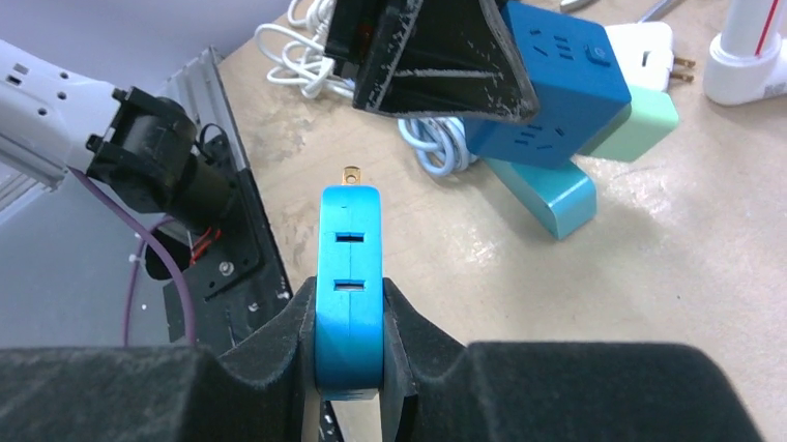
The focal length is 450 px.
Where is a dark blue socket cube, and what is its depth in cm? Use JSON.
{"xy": [562, 42], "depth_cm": 21.9}
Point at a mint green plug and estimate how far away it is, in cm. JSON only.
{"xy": [630, 136], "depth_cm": 24.0}
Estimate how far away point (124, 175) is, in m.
0.353
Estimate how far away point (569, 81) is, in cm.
20.5
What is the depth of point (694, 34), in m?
0.336
